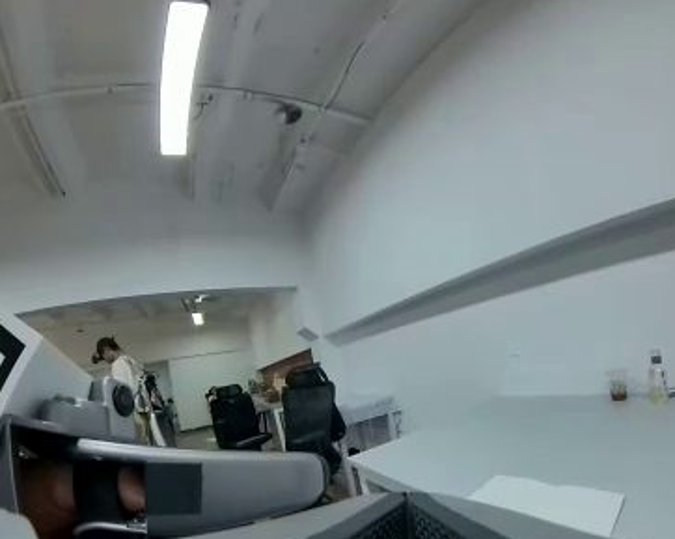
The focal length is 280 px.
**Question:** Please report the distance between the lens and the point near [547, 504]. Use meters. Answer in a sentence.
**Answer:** The distance from the camera to the point near [547, 504] is 0.30 m.

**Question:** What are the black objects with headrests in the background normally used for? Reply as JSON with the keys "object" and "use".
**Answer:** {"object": "office chair", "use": "sitting on, usually at a desk"}

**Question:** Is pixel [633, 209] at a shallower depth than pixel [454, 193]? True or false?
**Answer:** true

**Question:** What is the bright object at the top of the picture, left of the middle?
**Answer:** A long ceiling light

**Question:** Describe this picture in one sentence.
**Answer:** A wide-angle view from a gripper shows a white room with a white table on the right, black office chairs and a person in a cap in the background, and a long bright light on the ceiling.

